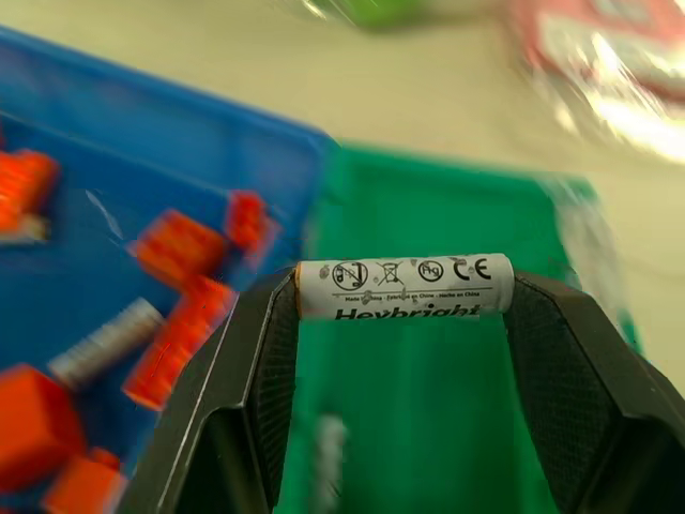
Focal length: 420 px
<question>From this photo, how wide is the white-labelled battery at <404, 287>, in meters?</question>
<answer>Roughly 0.013 m.</answer>
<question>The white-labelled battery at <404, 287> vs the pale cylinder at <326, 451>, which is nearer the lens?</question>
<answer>The white-labelled battery.</answer>
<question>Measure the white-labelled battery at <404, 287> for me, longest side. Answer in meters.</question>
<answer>Roughly 0.046 m.</answer>
